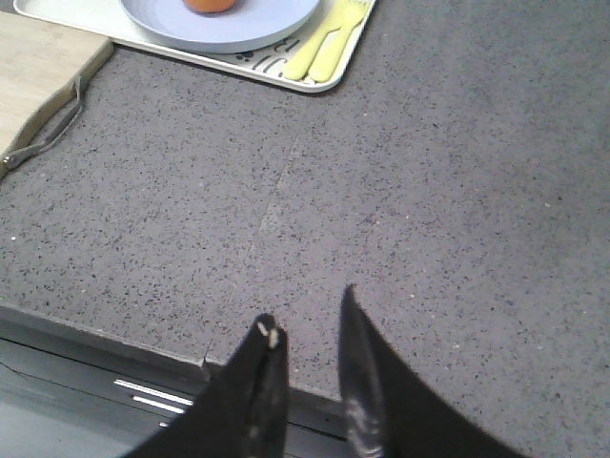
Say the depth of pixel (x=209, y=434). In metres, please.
It's about 0.066 metres away.
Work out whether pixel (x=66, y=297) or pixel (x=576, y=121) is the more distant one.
That's pixel (x=576, y=121).
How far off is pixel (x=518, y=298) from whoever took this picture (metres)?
The camera is 0.349 metres from pixel (x=518, y=298).
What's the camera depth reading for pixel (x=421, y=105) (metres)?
The camera is 0.465 metres from pixel (x=421, y=105).
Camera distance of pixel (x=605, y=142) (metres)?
Estimated at 0.444 metres.
